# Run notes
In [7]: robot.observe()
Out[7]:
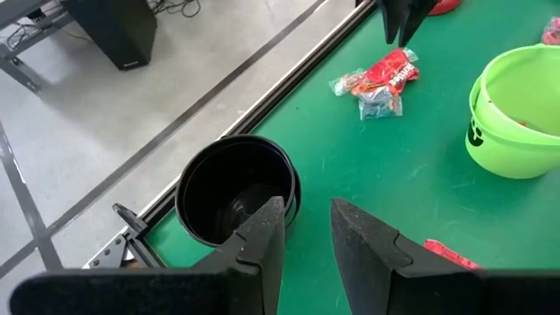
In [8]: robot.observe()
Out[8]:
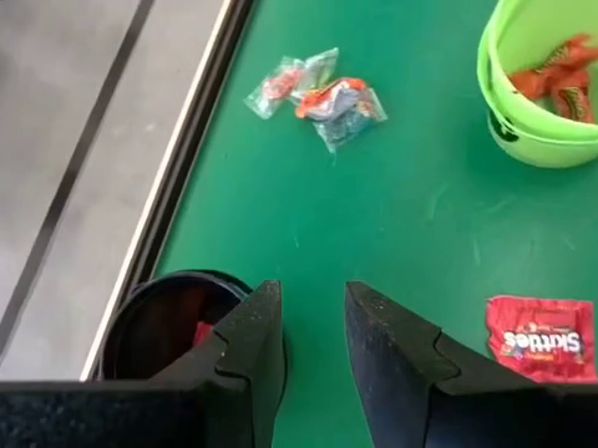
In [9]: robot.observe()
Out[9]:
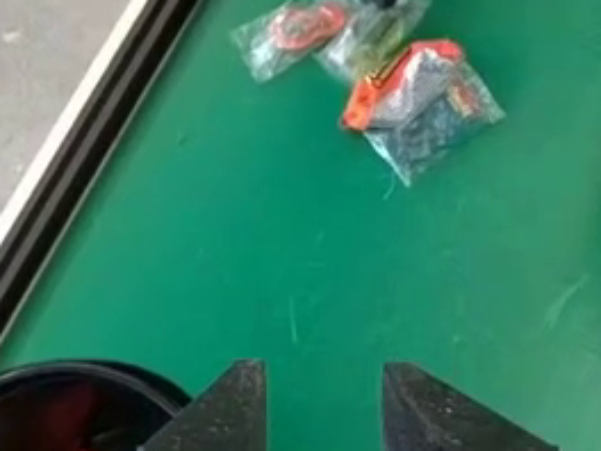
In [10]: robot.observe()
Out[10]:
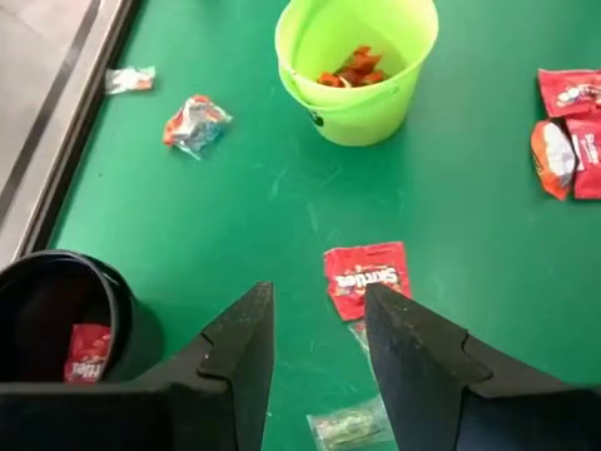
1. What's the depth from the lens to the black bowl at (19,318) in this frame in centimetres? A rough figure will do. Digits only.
37
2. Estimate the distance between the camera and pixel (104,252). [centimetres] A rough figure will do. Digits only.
46
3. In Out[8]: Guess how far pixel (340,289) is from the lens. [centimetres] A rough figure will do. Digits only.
40
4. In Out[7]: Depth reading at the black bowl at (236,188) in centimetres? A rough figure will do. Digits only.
44
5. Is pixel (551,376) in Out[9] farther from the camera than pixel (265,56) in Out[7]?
no
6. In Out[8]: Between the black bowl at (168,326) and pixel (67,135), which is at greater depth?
pixel (67,135)
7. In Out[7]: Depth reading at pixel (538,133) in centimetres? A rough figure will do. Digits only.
29
